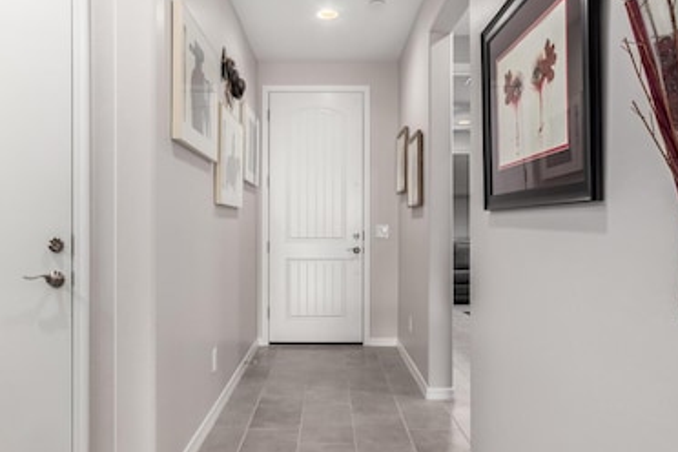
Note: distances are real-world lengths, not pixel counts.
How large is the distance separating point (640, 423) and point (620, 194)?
1.60 feet

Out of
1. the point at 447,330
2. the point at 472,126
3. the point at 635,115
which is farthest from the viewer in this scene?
the point at 447,330

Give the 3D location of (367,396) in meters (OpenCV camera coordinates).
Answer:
(0.18, 1.09, 3.49)

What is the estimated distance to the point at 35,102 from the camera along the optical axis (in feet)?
6.82

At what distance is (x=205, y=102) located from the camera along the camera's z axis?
2697mm

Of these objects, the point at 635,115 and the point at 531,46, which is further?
the point at 531,46

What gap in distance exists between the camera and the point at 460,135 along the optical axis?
7645 mm

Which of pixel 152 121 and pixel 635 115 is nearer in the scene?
pixel 635 115

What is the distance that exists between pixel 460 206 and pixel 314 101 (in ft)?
13.0

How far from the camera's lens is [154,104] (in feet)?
6.61

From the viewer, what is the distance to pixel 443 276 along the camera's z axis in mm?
3468

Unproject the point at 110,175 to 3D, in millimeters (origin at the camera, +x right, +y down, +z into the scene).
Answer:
(-881, -192, 2075)

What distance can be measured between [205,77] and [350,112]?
8.10 ft

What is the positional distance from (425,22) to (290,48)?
4.71ft

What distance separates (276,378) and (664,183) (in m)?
3.23

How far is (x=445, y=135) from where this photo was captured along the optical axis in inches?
137

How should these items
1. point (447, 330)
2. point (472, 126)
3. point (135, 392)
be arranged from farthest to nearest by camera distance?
1. point (447, 330)
2. point (472, 126)
3. point (135, 392)

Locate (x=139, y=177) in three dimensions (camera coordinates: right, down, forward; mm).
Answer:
(-736, -177, 1990)

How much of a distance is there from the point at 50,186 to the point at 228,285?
1652mm

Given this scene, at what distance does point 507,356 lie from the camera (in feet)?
6.33

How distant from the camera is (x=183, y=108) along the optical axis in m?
2.26

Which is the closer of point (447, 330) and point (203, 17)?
point (203, 17)

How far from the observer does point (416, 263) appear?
3932 millimetres
